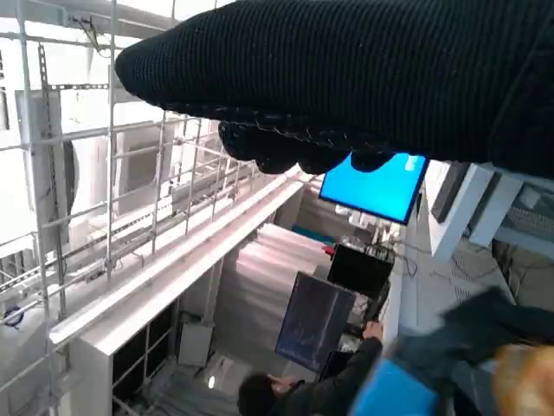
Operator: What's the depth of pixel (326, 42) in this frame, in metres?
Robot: 0.061 m
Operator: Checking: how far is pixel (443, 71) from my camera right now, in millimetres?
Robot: 56 mm
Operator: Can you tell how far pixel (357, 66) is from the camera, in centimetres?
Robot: 6.0 cm
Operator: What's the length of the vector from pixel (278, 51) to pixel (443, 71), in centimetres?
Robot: 2.9 cm
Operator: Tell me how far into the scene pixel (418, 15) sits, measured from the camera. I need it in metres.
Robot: 0.057 m
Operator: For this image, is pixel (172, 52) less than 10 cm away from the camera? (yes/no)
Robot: yes
